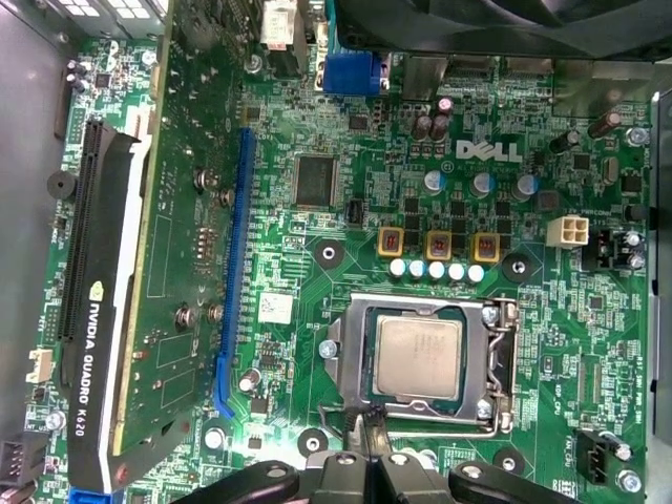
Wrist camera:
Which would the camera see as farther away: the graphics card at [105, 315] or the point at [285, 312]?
point at [285, 312]
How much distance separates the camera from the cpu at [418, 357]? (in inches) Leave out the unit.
6.2
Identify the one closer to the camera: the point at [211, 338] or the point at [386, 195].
point at [211, 338]
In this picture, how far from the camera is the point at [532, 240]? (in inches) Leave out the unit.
6.5
